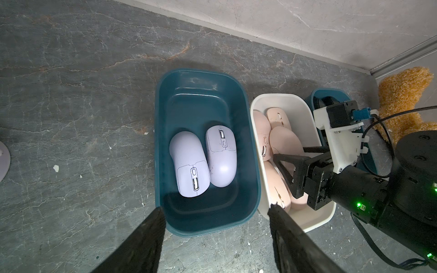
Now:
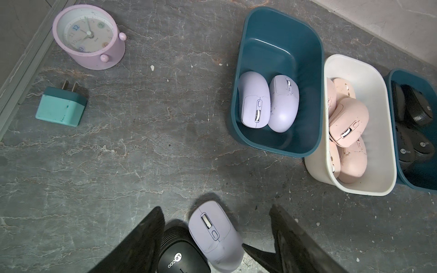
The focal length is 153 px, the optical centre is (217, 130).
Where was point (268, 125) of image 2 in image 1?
[211, 184]
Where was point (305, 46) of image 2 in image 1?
[231, 91]
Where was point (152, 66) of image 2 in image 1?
[56, 166]
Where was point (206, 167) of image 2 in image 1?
hidden
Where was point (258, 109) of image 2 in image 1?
[194, 177]
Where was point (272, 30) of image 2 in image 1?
[194, 83]
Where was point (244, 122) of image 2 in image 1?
[183, 194]
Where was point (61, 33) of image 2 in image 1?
out of view
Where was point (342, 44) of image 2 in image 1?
[269, 69]
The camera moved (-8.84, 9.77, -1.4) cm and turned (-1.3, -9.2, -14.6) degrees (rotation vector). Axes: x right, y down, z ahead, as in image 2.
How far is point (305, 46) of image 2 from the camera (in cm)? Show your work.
In image 1: (231, 91)
Lens distortion: small, but non-square pixels can throw off triangulation
Estimated depth ≈ 32.1 cm
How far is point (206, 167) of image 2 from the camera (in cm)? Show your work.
In image 1: hidden, so can't triangulate
Estimated depth ≈ 27.2 cm
